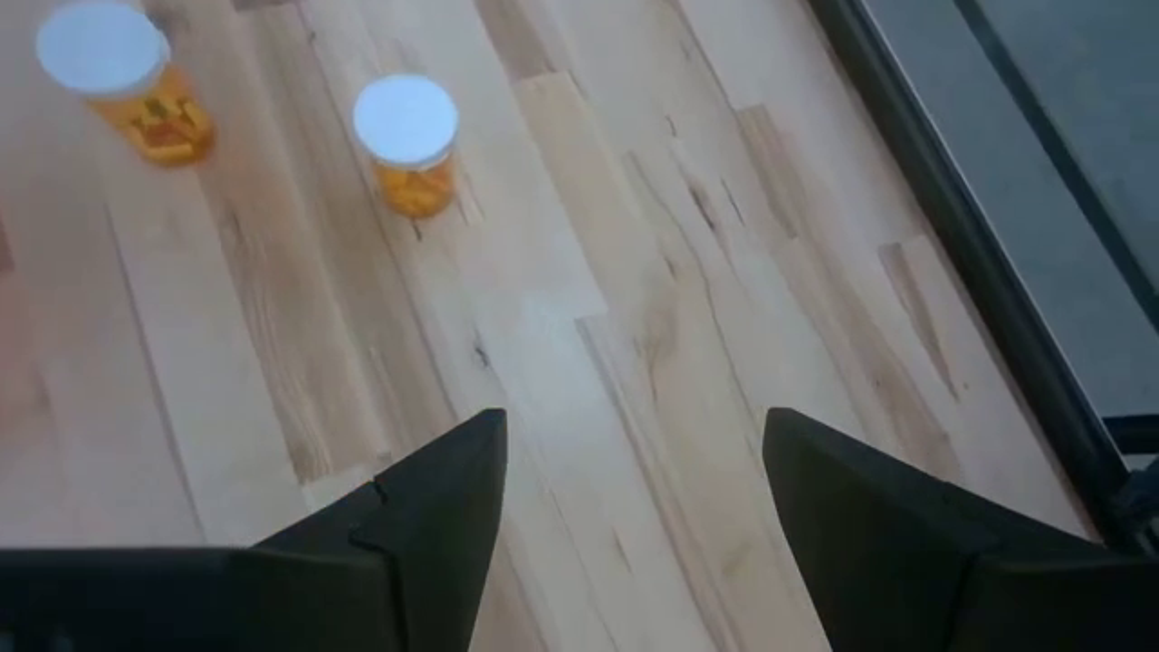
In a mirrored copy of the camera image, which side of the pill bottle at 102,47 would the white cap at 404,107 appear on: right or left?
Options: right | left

left

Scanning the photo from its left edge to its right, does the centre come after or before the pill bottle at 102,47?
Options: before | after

after

